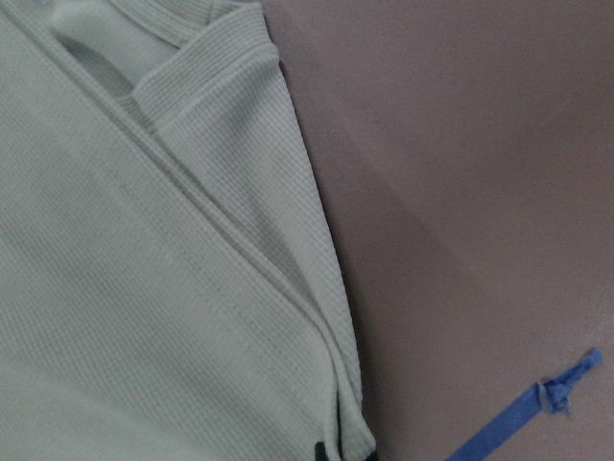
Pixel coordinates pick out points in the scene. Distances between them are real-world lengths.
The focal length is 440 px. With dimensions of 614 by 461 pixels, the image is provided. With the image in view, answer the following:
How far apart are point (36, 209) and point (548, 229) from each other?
0.687 ft

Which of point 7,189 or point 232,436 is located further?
point 7,189

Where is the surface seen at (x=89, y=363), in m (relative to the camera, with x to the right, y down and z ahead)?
(-0.087, 0.053, 0.176)

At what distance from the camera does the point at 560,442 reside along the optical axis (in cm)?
17.5

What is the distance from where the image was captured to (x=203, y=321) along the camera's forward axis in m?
0.175

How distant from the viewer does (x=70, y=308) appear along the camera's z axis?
18.2 cm

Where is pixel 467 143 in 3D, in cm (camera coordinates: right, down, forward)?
(6.3, -3.4, 17.5)

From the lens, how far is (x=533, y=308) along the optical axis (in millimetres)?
175

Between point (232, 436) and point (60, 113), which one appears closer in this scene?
point (232, 436)

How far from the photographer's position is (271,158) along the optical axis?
180 mm

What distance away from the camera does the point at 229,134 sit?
181mm

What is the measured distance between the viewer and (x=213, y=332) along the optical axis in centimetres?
17.3

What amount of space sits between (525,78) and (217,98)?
0.122 m

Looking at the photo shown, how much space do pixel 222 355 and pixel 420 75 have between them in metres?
0.135

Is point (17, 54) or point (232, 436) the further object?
point (17, 54)

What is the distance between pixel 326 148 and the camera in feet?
0.593

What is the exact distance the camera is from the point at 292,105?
18.1 cm

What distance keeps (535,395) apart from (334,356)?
0.277ft

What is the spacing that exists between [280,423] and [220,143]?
0.363 ft

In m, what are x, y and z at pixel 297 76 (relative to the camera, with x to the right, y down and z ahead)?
(-0.004, -0.062, 0.181)

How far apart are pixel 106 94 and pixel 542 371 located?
209mm
